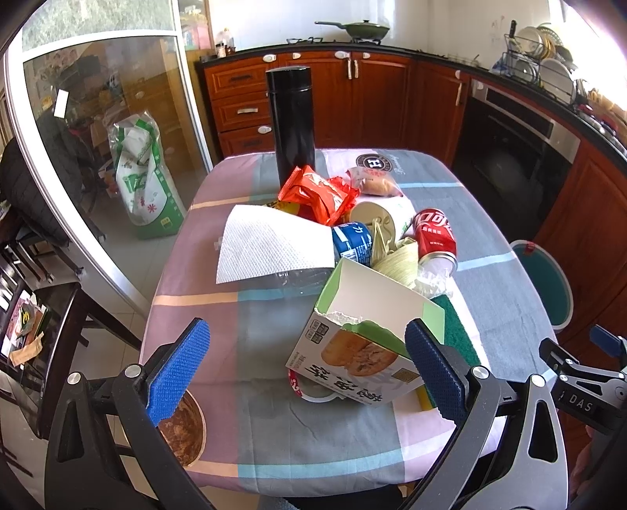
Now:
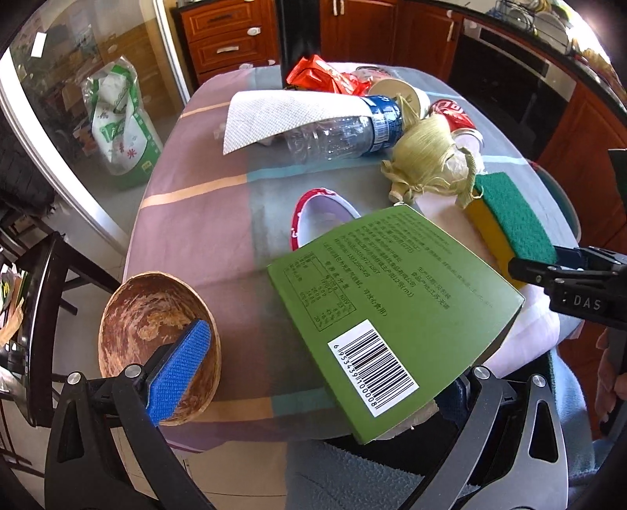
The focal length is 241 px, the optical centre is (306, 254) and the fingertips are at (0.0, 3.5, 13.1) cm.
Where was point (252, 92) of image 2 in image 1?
[247, 206]
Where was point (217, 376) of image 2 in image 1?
[200, 448]
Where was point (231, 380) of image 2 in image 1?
[212, 450]
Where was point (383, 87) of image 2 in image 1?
[361, 210]
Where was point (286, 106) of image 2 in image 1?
[267, 245]
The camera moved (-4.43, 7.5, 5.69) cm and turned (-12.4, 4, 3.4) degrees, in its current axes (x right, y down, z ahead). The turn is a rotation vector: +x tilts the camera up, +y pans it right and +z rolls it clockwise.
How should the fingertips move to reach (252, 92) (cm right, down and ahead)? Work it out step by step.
Match in image 1: (247, 206)
Lens distortion: too large to triangulate
Estimated depth ≈ 23.5 cm
Right of the camera ≈ -6.4 cm
Down from the camera ≈ -19.3 cm
Offset = (right, down, depth) - fingertips = (-6.4, -19.3, 23.5) - (0.0, 3.5, 13.1) = (-6.4, -22.8, 10.4) cm
Would the fingertips close on that exact spot? no
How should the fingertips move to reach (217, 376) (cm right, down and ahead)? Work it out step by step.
Match in image 1: (200, 448)
Lens distortion: too large to triangulate
Estimated depth ≈ 12.2 cm
Right of the camera ≈ -5.2 cm
Down from the camera ≈ 7.2 cm
Offset = (right, down, depth) - fingertips = (-5.2, 7.2, 12.2) - (0.0, 3.5, 13.1) = (-5.2, 3.7, -0.9) cm
Would the fingertips close on that exact spot? no
